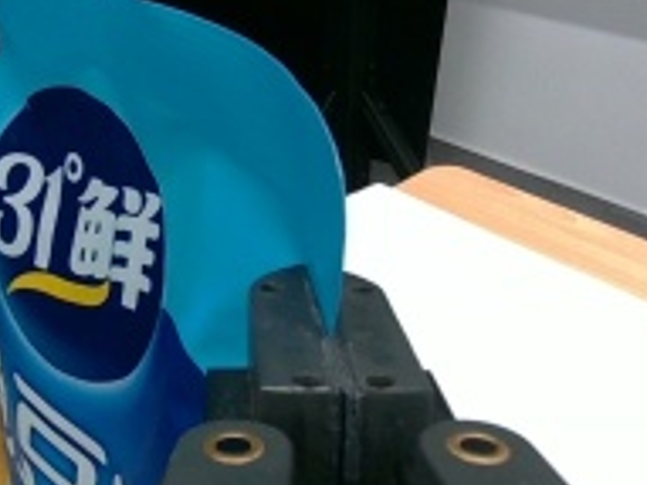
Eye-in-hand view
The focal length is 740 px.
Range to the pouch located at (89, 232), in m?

Depth: 0.163 metres.

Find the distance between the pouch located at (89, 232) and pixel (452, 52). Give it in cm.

I get 164.1 centimetres.

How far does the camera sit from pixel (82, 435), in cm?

Estimated at 17.6 centimetres.

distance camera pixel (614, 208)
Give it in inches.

Close to 63.1 inches.

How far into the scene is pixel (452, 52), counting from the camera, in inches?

Somewhere near 67.5 inches.

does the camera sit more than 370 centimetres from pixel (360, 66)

no

